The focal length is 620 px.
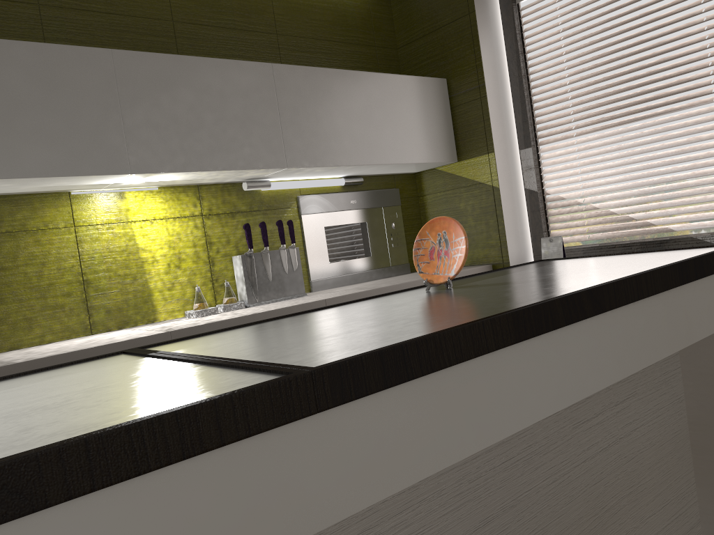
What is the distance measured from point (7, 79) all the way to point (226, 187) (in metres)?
0.99

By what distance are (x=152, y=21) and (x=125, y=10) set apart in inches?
4.3

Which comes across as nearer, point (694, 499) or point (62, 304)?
point (694, 499)

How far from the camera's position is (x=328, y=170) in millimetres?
2785

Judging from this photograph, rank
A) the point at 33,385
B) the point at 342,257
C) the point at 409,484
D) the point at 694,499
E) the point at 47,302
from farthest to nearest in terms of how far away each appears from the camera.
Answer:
the point at 342,257
the point at 47,302
the point at 694,499
the point at 33,385
the point at 409,484

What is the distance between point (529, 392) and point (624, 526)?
32.2 inches

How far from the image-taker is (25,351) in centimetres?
207

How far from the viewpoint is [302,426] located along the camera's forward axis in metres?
0.75

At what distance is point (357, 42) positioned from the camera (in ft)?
10.7

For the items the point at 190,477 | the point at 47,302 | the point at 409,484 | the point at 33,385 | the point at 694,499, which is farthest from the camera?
the point at 47,302

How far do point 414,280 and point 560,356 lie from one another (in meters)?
1.68

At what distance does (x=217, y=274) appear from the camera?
2.67m

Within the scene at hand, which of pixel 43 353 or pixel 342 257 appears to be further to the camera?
pixel 342 257

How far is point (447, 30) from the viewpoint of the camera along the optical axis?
3.16 meters

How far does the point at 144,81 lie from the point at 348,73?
0.95 metres

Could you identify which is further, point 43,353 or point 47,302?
point 47,302

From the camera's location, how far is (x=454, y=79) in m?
3.16

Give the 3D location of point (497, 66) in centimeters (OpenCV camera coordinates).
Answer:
(70, -101, 310)

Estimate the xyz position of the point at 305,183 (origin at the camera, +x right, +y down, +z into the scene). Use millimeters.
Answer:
(-248, -400, 2947)

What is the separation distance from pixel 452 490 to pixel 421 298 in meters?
0.46

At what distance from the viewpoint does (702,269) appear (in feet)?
4.87

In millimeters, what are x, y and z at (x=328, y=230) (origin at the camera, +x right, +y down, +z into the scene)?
(-143, -184, 3046)

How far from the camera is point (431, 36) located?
10.6 feet
